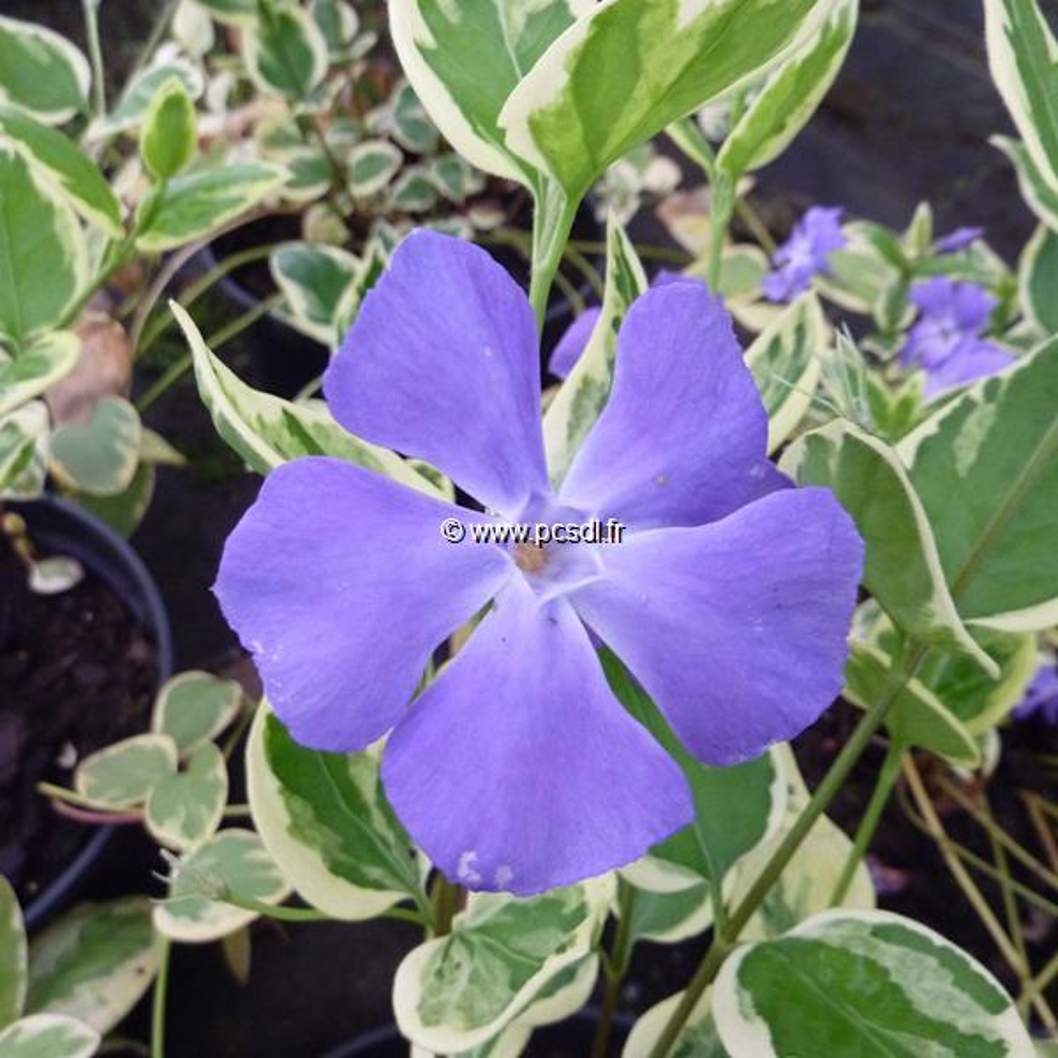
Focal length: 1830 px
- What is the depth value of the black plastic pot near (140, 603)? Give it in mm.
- Maybe 249 millimeters.
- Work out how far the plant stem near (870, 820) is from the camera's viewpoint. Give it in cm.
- Roughly 17.4 centimeters from the viewpoint.
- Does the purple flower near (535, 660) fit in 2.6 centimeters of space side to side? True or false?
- False
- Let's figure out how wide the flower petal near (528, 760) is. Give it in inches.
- Somewhere near 0.7 inches.
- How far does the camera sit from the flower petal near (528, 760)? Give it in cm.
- Around 12.5 centimeters.
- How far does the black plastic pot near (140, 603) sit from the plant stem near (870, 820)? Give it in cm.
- Looks like 11.5 centimeters.
